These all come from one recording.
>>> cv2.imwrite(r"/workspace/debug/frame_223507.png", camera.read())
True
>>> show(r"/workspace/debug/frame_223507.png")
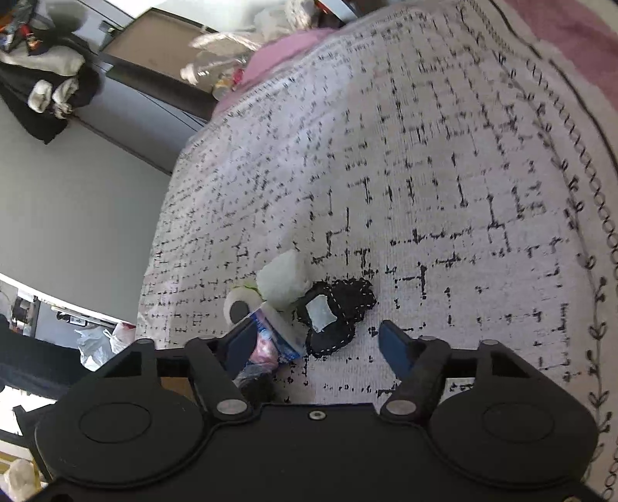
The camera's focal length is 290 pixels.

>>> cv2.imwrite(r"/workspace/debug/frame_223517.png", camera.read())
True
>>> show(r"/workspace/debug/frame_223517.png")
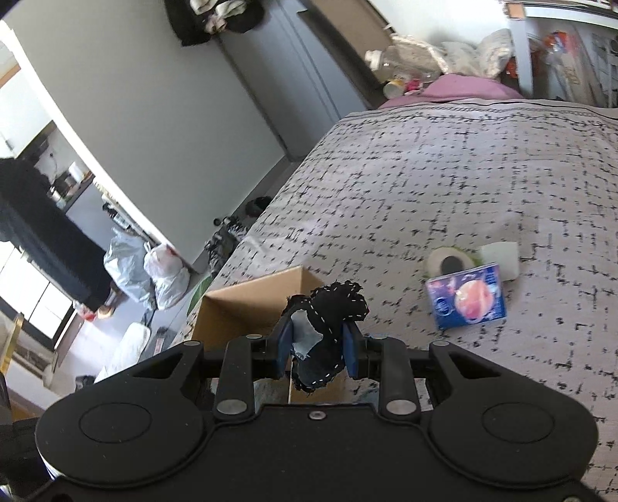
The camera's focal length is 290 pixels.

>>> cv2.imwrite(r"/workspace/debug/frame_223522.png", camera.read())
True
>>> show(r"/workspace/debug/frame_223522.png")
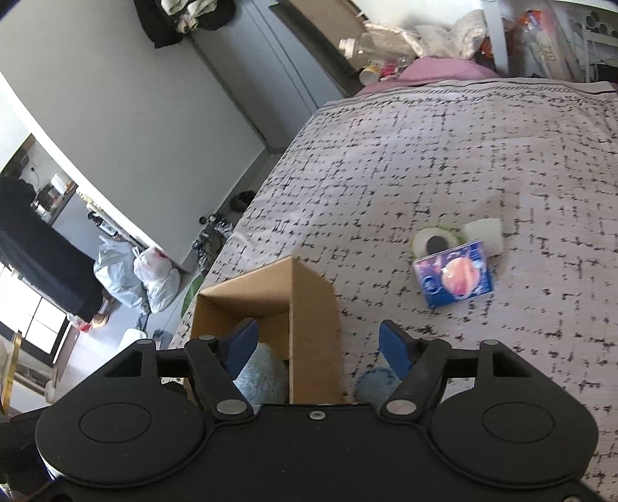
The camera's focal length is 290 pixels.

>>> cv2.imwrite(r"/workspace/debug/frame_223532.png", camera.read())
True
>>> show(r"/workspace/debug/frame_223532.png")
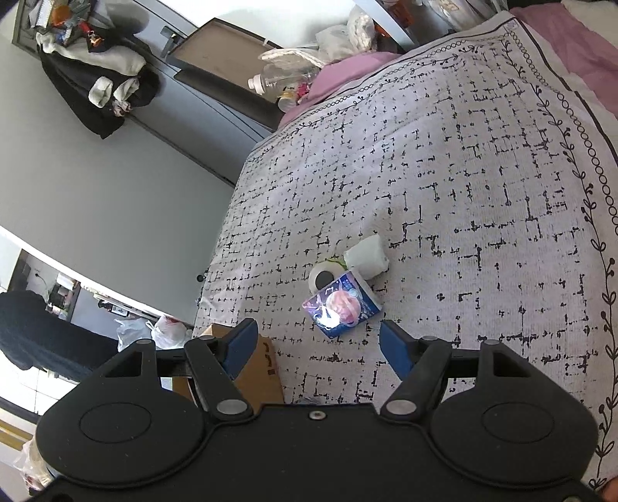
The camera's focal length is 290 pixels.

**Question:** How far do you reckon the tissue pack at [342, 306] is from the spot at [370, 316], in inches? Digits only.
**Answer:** 1.4

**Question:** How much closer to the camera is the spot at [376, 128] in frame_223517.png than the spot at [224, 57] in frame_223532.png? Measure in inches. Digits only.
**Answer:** 7.6

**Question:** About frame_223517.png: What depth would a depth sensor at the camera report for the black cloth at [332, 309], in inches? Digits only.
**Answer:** 5.4

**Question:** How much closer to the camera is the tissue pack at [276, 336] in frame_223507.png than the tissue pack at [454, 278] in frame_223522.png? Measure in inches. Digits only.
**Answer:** 1.4

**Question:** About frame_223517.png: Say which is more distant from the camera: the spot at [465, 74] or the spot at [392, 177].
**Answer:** spot at [465, 74]

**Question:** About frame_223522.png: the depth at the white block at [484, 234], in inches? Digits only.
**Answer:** 10.4

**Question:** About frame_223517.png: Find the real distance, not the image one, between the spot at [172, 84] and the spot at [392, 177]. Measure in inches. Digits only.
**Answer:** 49.9

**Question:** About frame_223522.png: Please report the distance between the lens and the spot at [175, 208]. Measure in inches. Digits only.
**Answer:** 51.5

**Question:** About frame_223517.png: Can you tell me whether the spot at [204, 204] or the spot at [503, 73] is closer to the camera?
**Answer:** spot at [503, 73]

